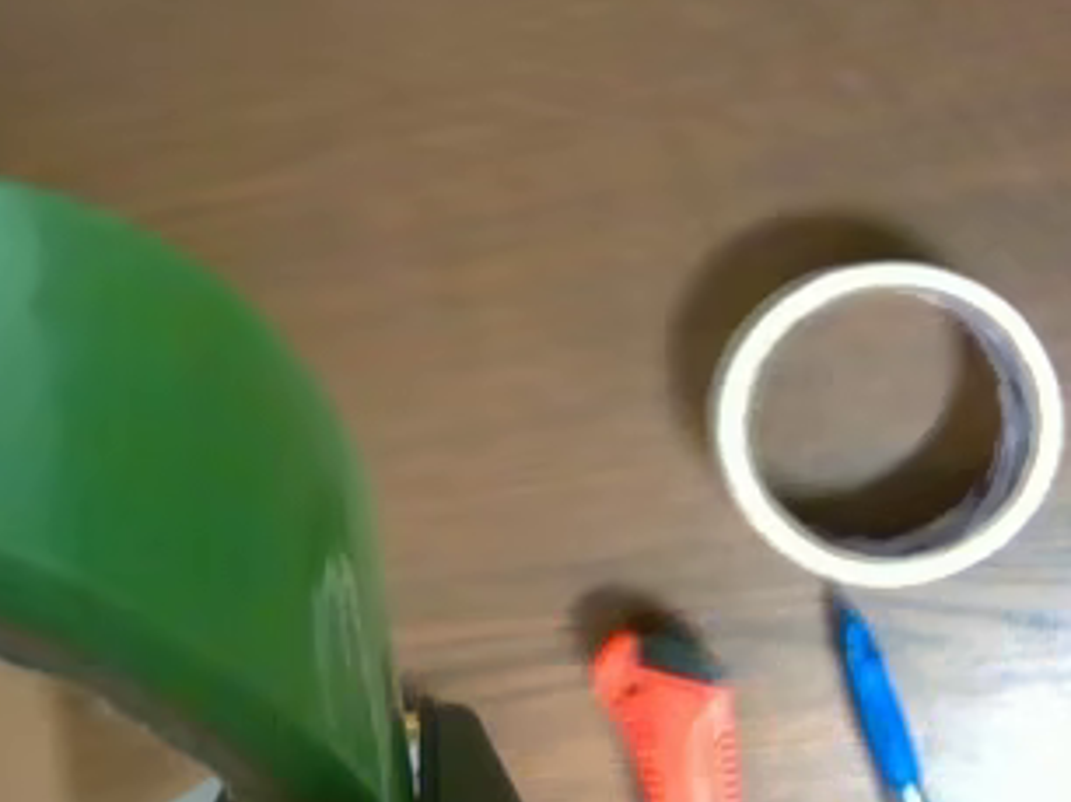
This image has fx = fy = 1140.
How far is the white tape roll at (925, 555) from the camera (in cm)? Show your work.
Actual size ≈ 9.3 cm
Edge pixels: (712, 425), (1062, 425)
Size in the image = 1062 − 712 = 350 px
Distance from the camera = focal length × actual size ÷ size in the image = 1140 × 9.3 ÷ 350 = 30.3 cm
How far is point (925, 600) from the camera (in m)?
0.342
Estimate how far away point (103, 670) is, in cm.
6.6
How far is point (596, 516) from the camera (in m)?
0.357
